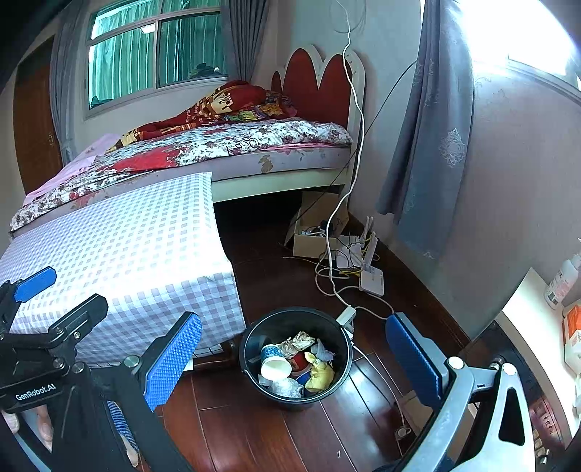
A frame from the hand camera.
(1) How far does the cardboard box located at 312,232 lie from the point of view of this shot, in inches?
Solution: 41.7
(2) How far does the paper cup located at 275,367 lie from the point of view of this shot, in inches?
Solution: 18.7
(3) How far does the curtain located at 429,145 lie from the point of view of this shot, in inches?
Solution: 18.8
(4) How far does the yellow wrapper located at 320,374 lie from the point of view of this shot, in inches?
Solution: 18.5
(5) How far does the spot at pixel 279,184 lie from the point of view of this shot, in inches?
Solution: 37.9
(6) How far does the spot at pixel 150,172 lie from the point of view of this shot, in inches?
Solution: 27.1
